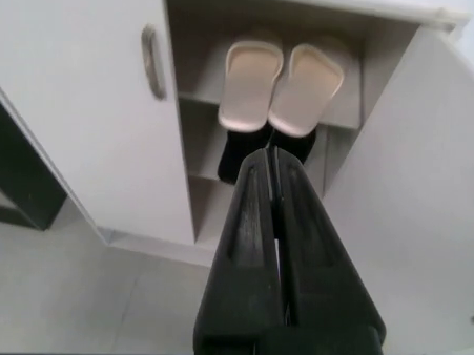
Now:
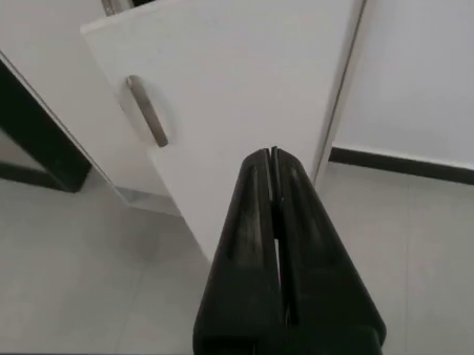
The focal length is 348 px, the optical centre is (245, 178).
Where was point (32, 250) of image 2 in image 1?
out of view
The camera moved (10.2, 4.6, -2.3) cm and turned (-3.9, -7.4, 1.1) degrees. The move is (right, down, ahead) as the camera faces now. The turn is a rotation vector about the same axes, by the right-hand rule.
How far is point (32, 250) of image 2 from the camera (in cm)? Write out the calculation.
Match in image 1: out of view, so can't triangulate
Depth by eye ≈ 107.2 cm
